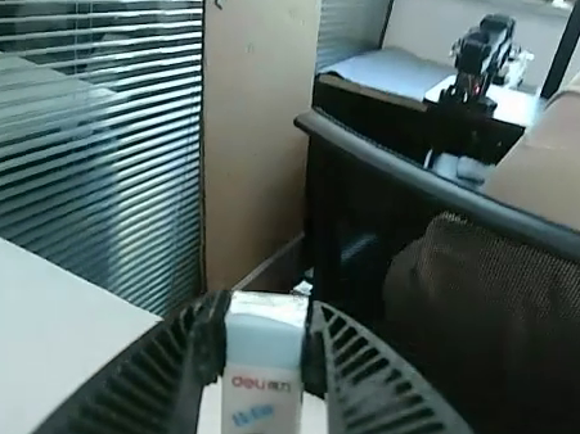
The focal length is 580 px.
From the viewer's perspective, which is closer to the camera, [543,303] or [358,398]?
[358,398]

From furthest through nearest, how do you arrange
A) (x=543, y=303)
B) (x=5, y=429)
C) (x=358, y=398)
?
(x=543, y=303)
(x=5, y=429)
(x=358, y=398)

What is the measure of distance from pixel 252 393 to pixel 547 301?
48.9 centimetres

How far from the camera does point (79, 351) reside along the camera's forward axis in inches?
17.92

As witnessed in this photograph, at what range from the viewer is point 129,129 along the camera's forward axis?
99.4cm

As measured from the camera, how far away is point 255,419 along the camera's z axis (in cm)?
13.2

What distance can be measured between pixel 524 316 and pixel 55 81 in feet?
2.277

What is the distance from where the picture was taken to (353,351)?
11.0cm

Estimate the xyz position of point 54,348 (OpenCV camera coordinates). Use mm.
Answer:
(-184, 103, 454)

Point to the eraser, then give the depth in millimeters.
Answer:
[262,417], 132 millimeters

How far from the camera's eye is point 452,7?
2.133 metres

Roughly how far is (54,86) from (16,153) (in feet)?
0.368

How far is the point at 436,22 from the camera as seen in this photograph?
7.109ft

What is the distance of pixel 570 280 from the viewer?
529mm

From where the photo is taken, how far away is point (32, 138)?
2.735 ft

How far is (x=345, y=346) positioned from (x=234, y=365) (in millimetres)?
29

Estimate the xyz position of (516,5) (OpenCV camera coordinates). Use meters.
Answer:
(0.797, -0.745, 2.061)

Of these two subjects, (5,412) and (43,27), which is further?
(43,27)
